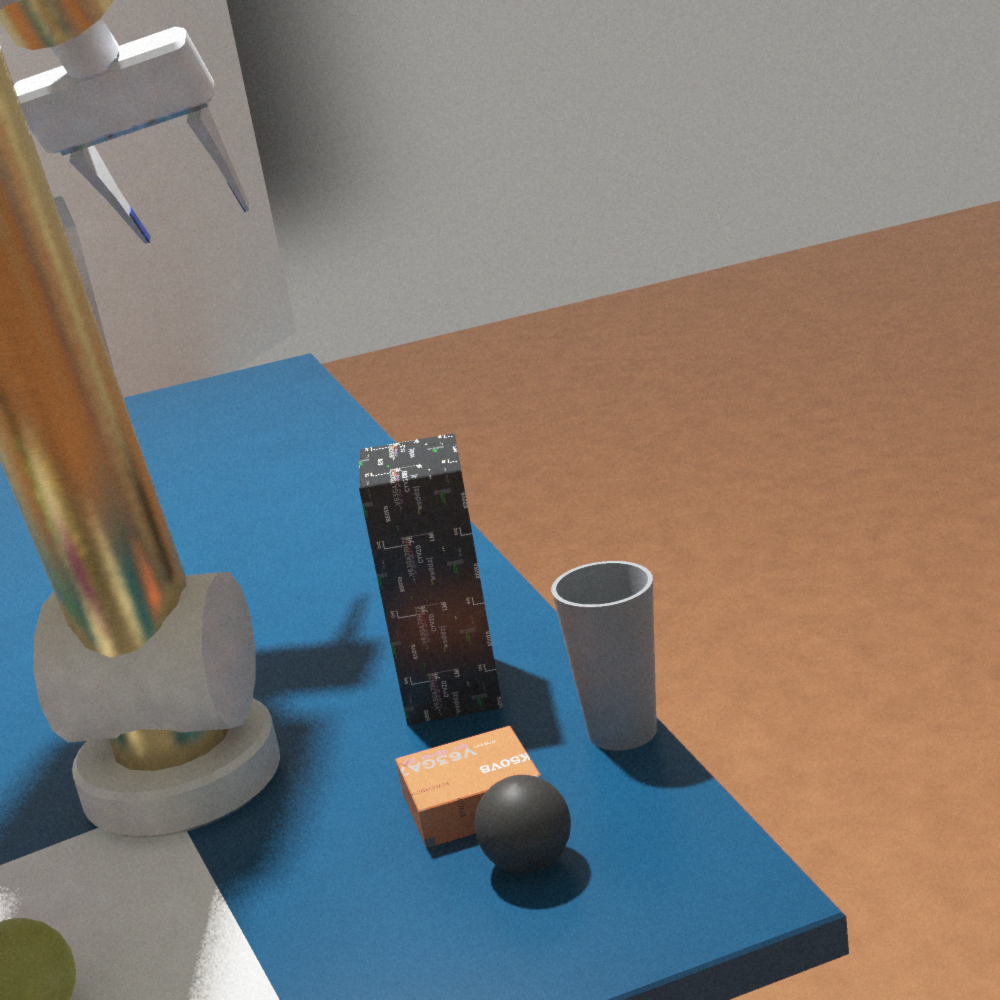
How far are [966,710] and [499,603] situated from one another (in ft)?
5.57

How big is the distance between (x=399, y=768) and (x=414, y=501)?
177 mm

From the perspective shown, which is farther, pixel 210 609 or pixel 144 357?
pixel 144 357

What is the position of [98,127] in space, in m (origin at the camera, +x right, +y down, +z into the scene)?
(-0.295, -0.274, 1.062)

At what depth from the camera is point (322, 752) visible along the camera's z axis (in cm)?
101.5

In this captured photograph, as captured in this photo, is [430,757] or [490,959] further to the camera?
[430,757]

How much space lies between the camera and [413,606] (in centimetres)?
99.7

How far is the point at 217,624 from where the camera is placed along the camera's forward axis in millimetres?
943

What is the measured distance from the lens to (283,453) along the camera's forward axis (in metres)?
1.63

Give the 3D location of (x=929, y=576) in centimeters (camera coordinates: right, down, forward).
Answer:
(93.1, 16.6, 313.1)

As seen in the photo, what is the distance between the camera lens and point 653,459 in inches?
158.36

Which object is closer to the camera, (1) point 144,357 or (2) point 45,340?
(2) point 45,340

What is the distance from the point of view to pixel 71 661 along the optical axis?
923 millimetres

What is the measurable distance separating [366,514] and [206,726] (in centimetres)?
17.4

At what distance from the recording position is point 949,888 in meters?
2.19

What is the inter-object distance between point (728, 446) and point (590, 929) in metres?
3.31

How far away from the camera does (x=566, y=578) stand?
95.8 centimetres

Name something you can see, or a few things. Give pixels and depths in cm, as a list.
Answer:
- ball (522,823): 82.2 cm
